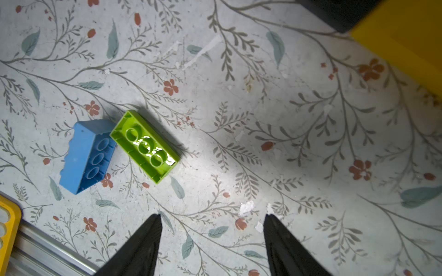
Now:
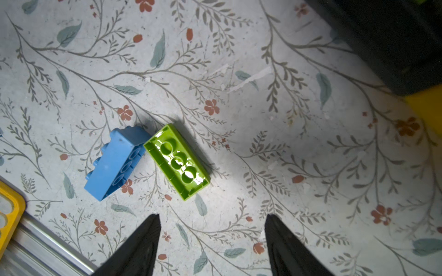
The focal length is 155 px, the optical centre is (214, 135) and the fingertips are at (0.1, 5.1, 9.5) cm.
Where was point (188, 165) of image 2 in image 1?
[159, 149]
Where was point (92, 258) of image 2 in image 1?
[88, 256]
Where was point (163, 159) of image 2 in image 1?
[131, 146]
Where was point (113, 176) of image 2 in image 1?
[83, 168]
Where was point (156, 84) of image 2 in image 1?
[115, 74]
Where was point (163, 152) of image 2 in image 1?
[130, 139]
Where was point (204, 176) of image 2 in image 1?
[173, 158]
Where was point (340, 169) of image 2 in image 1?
[308, 128]
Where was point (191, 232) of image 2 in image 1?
[173, 217]
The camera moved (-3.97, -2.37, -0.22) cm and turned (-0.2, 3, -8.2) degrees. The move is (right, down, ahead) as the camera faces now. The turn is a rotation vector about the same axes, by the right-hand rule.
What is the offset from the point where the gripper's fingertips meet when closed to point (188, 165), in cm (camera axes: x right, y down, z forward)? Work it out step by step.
Match in image 1: (159, 149)
Lens distortion: small
Corrected for the turn = (159, 149) rotated by (0.2, -3, 8.2) degrees = (148, 140)
Parallax in x = 148 - 188 = -40 px
Pixels from centre = 148 - 214 = -66 px
Depth = (focal length * move right - pixels from centre * move ahead) / parallax = (155 * (-3.97) - (-66) * (-0.22)) / (-40) = (-615.35 - 14.52) / (-40) = -629.87 / (-40) = 15.7 cm
Right of the camera: about -2.6 cm
Down from the camera: about 2.8 cm
From the fingertips = (right, down, depth) - fingertips = (-2.6, 2.8, 15.7) - (0.1, 5.1, 9.5) = (-2.7, -2.3, 6.2) cm
Between the fingers? no
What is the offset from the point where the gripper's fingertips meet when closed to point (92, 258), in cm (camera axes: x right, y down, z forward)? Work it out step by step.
Match in image 1: (88, 256)
Lens distortion: small
Corrected for the turn = (88, 256) rotated by (0.2, -3, 8.2) degrees = (57, 240)
Parallax in x = 57 - 92 = -35 px
Pixels from centre = 57 - 214 = -157 px
Depth = (focal length * move right - pixels from centre * move ahead) / parallax = (155 * (-3.97) - (-157) * (-0.22)) / (-35) = (-615.35 - 34.54) / (-35) = -649.89 / (-35) = 18.6 cm
Right of the camera: about -14.6 cm
Down from the camera: about 13.8 cm
From the fingertips = (right, down, depth) - fingertips = (-14.6, 13.8, 18.6) - (0.1, 5.1, 9.5) = (-14.7, 8.7, 9.1) cm
Between the fingers? no
